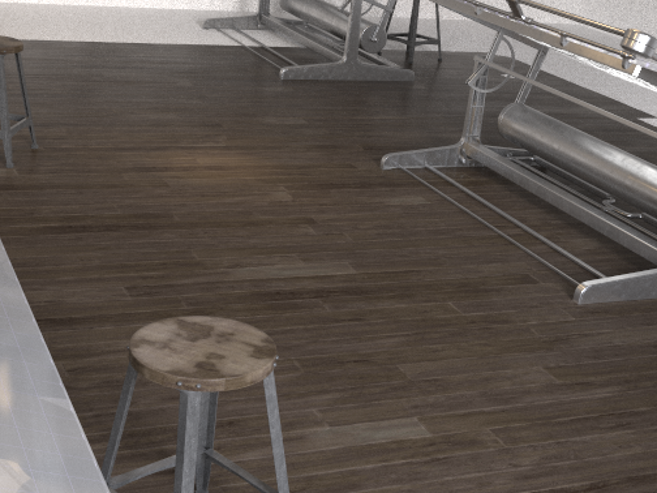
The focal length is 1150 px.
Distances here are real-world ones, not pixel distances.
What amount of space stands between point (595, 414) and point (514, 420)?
28 cm

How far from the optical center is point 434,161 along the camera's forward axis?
5.92 m

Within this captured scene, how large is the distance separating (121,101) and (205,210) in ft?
6.26

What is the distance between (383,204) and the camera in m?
5.25

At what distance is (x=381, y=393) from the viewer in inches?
136

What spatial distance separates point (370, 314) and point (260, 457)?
1.08 m

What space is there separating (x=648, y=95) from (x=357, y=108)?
8.30 feet

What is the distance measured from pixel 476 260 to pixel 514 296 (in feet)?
1.23

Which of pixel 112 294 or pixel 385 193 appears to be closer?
pixel 112 294

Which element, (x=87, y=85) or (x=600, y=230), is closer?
(x=600, y=230)

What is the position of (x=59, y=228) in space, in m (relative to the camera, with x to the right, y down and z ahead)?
(-1.05, -0.07, 4.52)

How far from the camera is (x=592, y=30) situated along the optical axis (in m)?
11.2

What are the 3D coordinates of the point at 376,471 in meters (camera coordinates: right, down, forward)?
(0.13, 0.59, 3.03)

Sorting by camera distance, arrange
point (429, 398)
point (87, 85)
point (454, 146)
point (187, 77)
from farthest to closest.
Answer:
point (187, 77) > point (87, 85) > point (454, 146) > point (429, 398)

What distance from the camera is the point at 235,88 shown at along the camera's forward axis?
283 inches

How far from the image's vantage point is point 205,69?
7.61 metres

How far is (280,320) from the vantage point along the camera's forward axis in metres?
3.90

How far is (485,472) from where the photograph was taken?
3.08 m

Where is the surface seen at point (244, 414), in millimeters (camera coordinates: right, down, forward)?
(-238, 474, 3252)

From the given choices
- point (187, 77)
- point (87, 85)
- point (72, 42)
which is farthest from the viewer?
point (72, 42)

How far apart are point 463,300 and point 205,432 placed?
1.71m

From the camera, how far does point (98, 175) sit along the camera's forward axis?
5225 millimetres

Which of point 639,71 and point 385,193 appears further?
point 385,193
